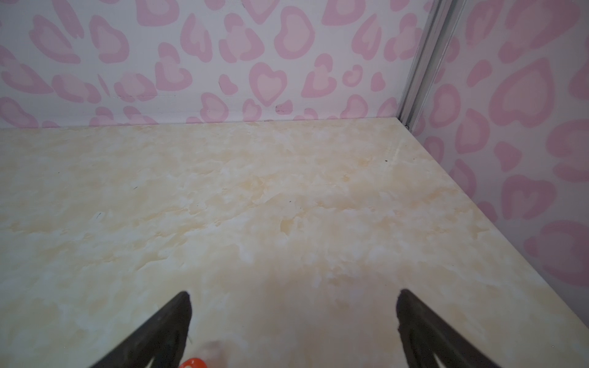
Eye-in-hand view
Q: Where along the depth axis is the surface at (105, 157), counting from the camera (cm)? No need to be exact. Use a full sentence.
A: The range from the camera to the surface at (105, 157) is 32 centimetres.
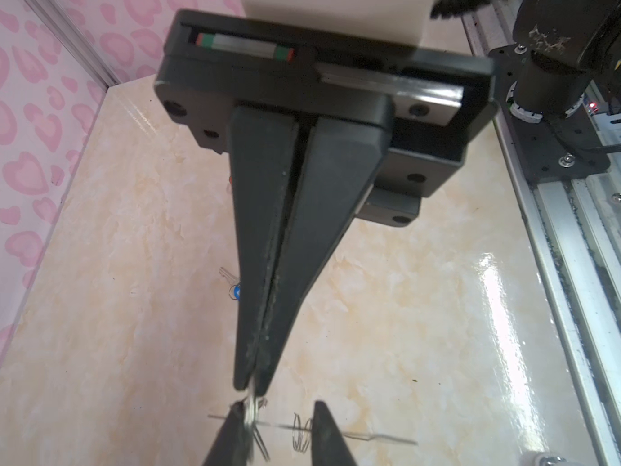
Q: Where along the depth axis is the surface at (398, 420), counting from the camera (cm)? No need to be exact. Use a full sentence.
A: The range from the camera to the surface at (398, 420) is 29 centimetres.
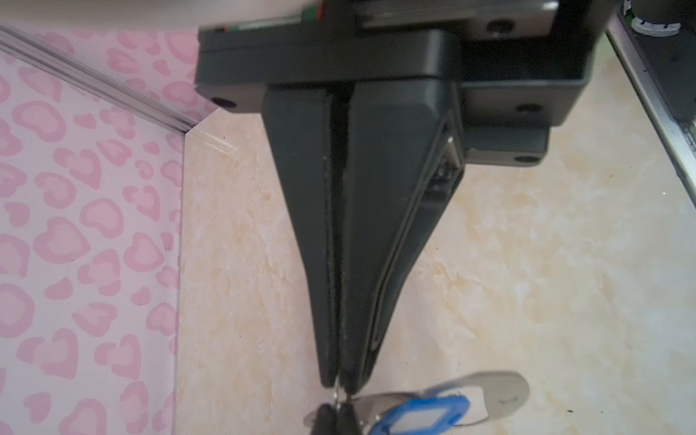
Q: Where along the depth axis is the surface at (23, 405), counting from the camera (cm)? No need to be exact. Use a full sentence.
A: The range from the camera to the surface at (23, 405) is 45 centimetres.
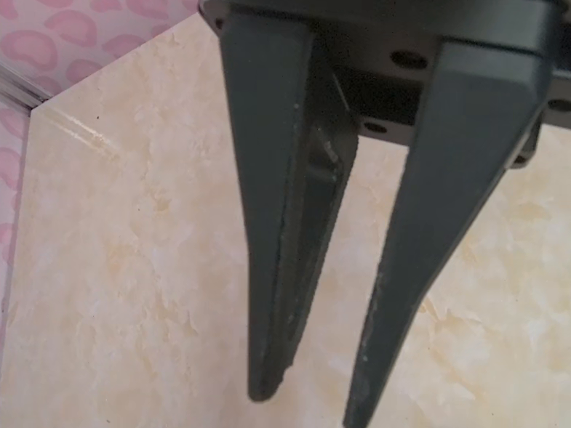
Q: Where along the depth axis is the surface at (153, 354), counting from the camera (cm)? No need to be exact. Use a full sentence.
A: The range from the camera to the surface at (153, 354) is 49 centimetres.
